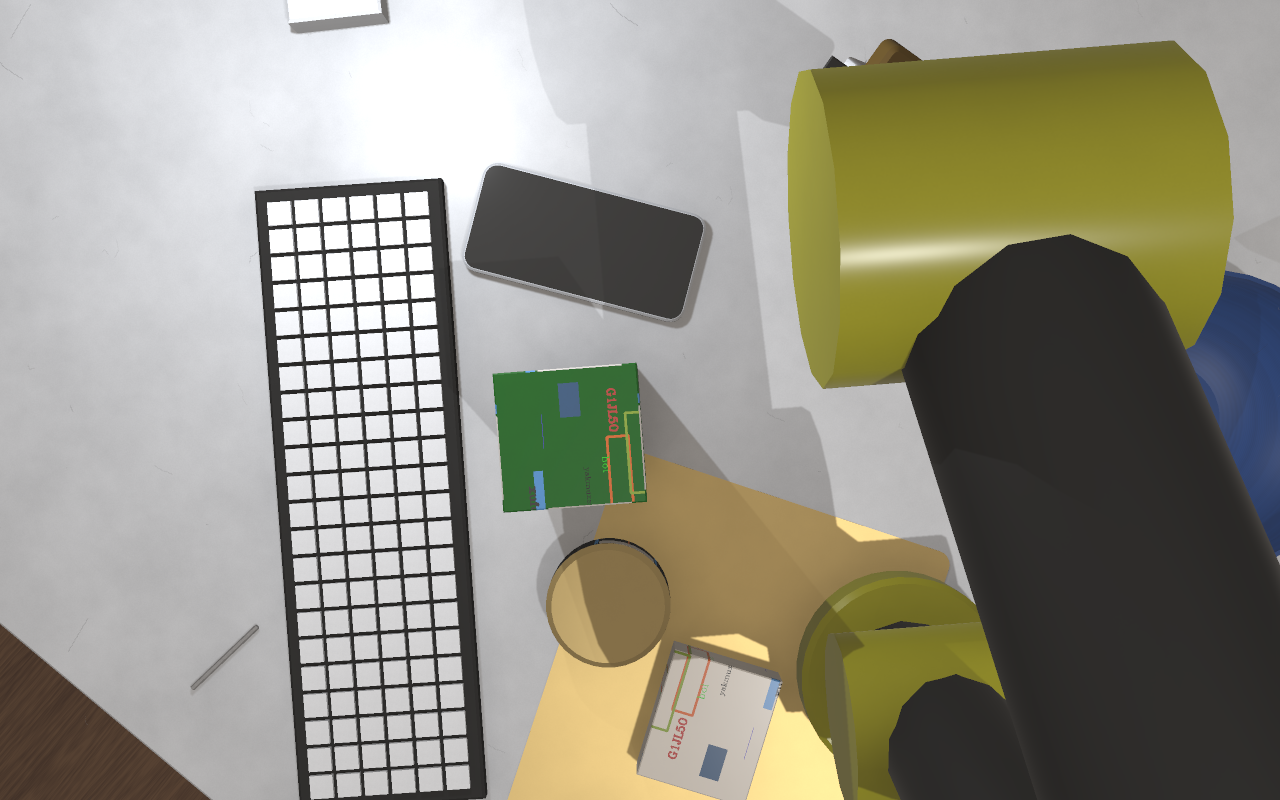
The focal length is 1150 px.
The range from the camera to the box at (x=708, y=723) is 788 mm.
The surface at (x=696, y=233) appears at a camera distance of 804 mm.
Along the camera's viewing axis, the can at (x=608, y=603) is 780 mm out.
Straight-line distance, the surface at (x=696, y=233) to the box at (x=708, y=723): 338 mm.
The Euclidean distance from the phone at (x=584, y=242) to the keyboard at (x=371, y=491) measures 227 mm.
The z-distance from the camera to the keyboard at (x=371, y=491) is 798 mm.
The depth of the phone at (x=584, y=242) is 804 mm.
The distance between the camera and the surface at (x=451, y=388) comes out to 800 mm.
